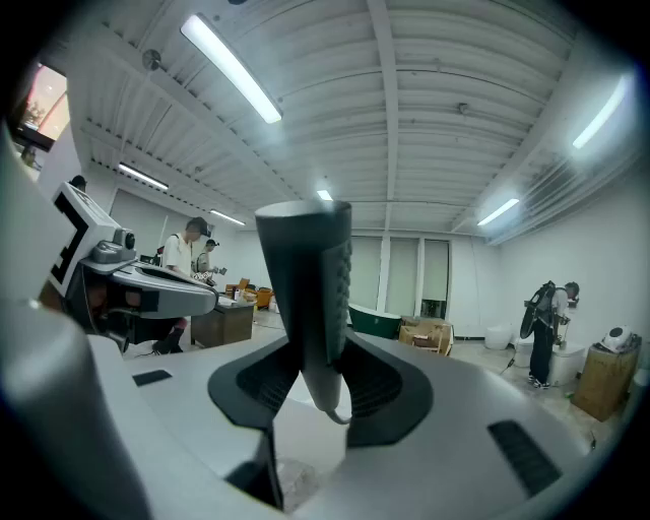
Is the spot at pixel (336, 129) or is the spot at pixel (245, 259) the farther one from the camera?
spot at pixel (245, 259)
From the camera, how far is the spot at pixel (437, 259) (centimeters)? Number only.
374
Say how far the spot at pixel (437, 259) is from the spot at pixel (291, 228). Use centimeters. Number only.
485
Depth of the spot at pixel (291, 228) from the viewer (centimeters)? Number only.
6
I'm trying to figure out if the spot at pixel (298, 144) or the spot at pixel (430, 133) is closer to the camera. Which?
spot at pixel (430, 133)
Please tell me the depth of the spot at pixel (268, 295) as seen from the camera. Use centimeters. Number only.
490
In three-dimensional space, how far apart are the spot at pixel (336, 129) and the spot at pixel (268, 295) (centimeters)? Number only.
480
